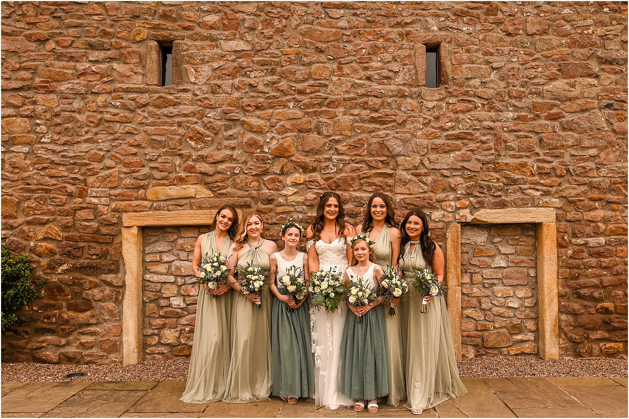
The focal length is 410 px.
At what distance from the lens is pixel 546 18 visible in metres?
5.55

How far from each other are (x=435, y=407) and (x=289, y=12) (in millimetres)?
5055

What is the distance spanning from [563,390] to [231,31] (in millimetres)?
5922

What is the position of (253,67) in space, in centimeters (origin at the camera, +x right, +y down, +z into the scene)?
(-82, -190, 553)

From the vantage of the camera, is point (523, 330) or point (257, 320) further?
point (523, 330)

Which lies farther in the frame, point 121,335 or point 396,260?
point 121,335

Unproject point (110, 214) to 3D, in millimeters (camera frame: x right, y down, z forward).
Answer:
(-2688, 64, 5430)

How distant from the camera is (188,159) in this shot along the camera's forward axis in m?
5.46

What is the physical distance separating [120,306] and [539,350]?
557cm

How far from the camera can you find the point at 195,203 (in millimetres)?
5438

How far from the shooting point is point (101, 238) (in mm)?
5422

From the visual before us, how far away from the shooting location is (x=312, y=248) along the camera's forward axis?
14.4ft

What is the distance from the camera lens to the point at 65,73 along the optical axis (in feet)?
18.0

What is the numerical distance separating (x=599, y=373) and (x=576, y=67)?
3.93 metres

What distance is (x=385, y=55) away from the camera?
553 cm

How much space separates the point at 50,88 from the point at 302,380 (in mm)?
4926

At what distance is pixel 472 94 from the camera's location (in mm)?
5512

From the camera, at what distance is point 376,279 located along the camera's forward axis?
4113mm

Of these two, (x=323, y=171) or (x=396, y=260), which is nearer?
(x=396, y=260)

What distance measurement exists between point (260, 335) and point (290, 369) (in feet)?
1.56

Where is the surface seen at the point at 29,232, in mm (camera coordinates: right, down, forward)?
(-3769, 307, 5469)
